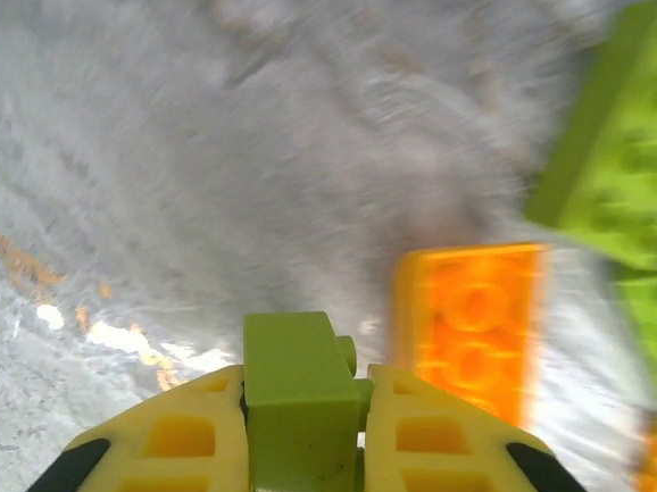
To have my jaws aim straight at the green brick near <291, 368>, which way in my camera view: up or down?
Up
